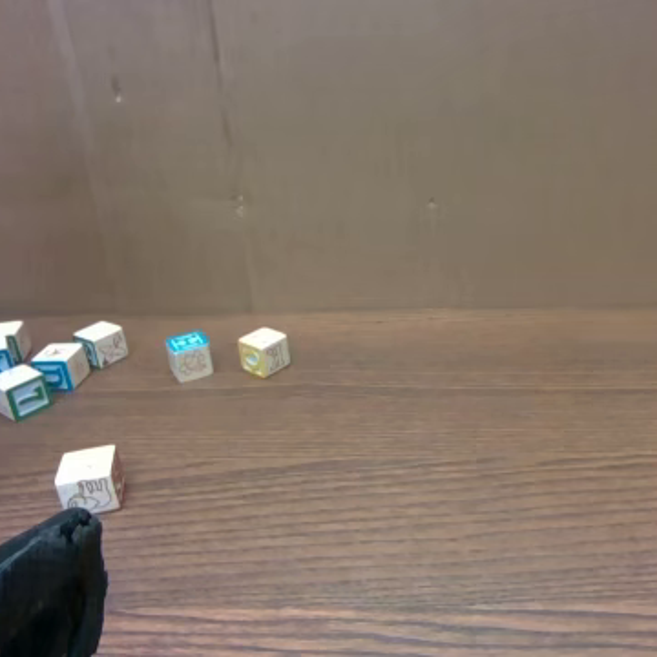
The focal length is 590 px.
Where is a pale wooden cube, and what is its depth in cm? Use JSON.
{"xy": [265, 358], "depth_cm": 50.5}
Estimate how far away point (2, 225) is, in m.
0.610
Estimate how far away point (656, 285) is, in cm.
62.4
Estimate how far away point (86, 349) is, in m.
0.525
